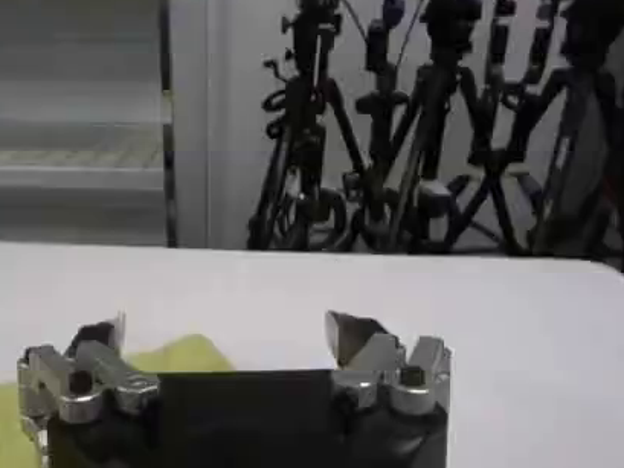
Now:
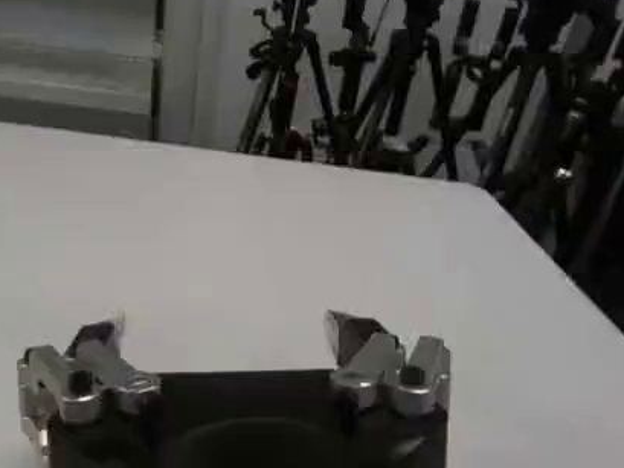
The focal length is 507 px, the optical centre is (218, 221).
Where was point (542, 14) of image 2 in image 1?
[584, 32]
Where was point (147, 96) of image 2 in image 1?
[159, 170]
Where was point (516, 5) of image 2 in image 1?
[547, 24]
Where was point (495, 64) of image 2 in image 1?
[530, 89]
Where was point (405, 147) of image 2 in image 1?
[445, 190]
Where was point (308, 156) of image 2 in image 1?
[342, 211]
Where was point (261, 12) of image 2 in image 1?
[272, 64]
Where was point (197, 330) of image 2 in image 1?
out of view
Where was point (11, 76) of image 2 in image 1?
[9, 163]
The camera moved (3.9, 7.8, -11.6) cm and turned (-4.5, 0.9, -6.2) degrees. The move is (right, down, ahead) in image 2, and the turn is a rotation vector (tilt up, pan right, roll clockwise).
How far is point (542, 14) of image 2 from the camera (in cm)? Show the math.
Same point in image 1: (584, 32)
Lens distortion: too large to triangulate
Depth ~ 103.9 cm
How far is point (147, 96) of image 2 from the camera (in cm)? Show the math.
Same point in image 1: (159, 170)
Lens distortion: small
With the camera's turn undone = (159, 170) rotated by (4.5, -0.9, 6.2) degrees = (158, 123)
Parallax in y = 123 - 96 = 27 px
Pixels from centre = 123 - 221 = -98 px
Depth = (focal length * move down - pixels from centre * move ahead) / parallax = (507 * 7.8 - (-98) * (-11.6)) / 27 = (3954.6 - 1136.8) / 27 = 2817.8 / 27 = 104.4 cm
